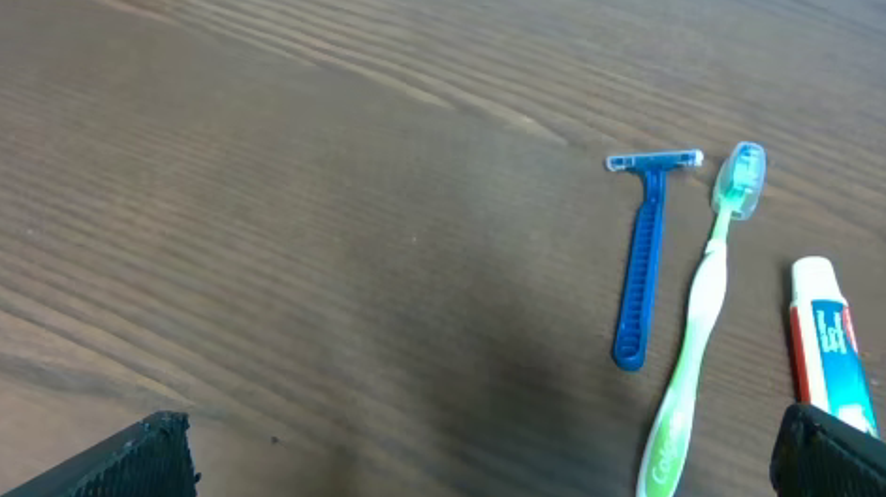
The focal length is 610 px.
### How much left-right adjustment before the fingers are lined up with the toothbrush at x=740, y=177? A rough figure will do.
It's 0.13 meters right.

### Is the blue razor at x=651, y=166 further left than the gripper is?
nope

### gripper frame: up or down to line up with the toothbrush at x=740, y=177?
You'd move down.

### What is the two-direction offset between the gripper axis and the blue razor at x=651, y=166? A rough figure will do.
It's 0.09 meters right and 0.03 meters down.

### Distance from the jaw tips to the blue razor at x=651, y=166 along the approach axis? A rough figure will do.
Around 0.21 meters forward.

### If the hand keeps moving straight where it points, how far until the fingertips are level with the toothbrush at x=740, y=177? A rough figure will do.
About 0.19 meters.

